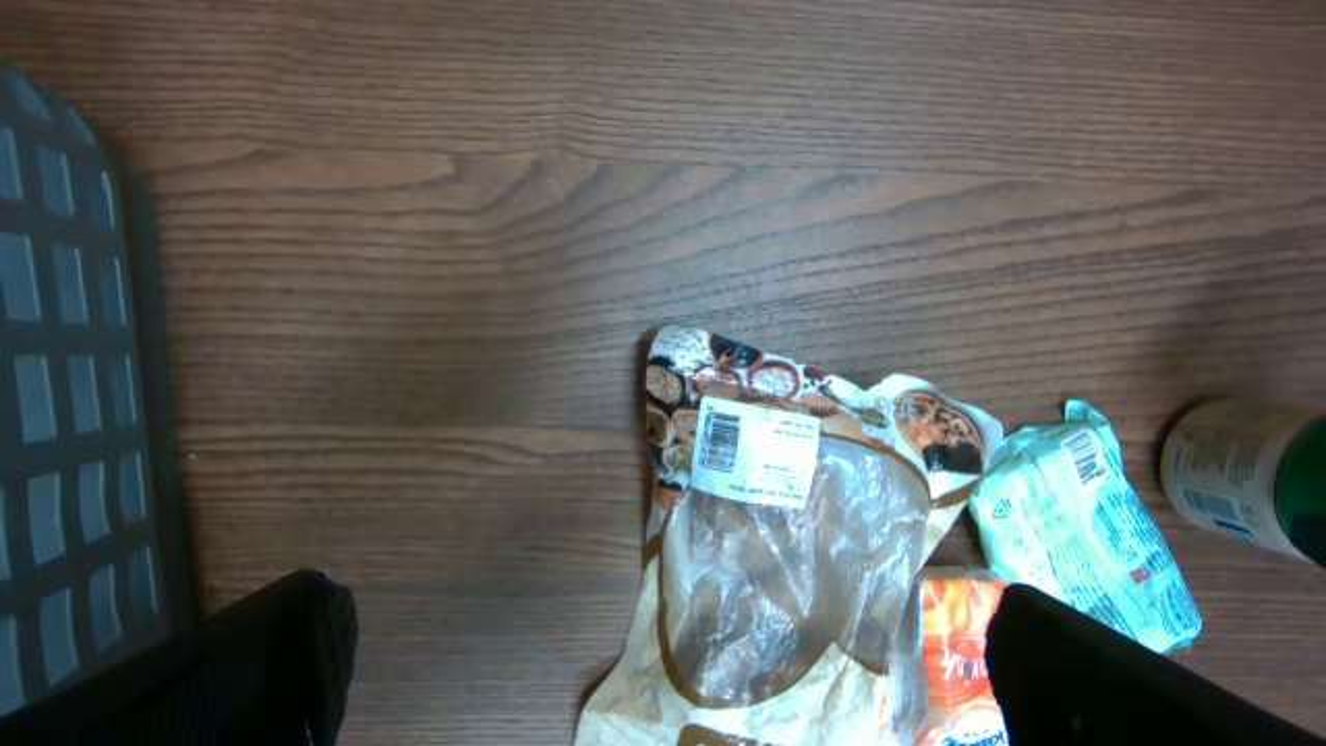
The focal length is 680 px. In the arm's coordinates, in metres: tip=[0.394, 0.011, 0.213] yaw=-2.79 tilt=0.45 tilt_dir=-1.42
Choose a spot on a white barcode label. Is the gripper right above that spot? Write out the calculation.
White barcode label: at (757, 442)
Where the gripper would land: (618, 440)
Error right in the picture ~ 0.054 m
Error up in the picture ~ 0.005 m
Picture right, in the arm's axes = (cos(yaw), sin(yaw)) = (cos(-2.79), sin(-2.79)) = (-0.939, -0.344)
Picture up, in the arm's axes = (-sin(yaw), cos(yaw)) = (0.344, -0.939)
Move = error right * picture right + error up * picture up = 0.054 * (-0.939, -0.344) + 0.005 * (0.344, -0.939) = (-0.049, -0.023) m
Goal = tip + move = (0.394, 0.011) + (-0.049, -0.023) = (0.345, -0.012) m
Distance to move = sqrt((-0.049)**2 + (-0.023)**2) = 0.054 m
Lined up (within 0.02 m)? 0.054 >= 0.02, so no
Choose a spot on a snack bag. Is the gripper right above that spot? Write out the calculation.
Snack bag: at (802, 463)
Where the gripper would land: (618, 440)
Error right in the picture ~ 0.072 m
Error up in the picture ~ -0.003 m
Picture right, in the arm's axes = (cos(yaw), sin(yaw)) = (cos(-2.79), sin(-2.79)) = (-0.939, -0.344)
Picture up, in the arm's axes = (-sin(yaw), cos(yaw)) = (0.344, -0.939)
Move = error right * picture right + error up * picture up = 0.072 * (-0.939, -0.344) + (-0.003) * (0.344, -0.939) = (-0.069, -0.022) m
Goal = tip + move = (0.394, 0.011) + (-0.069, -0.022) = (0.325, -0.011) m
Distance to move = sqrt((-0.069)**2 + (-0.022)**2) = 0.072 m
Lined up (within 0.02 m)? 0.072 >= 0.02, so no
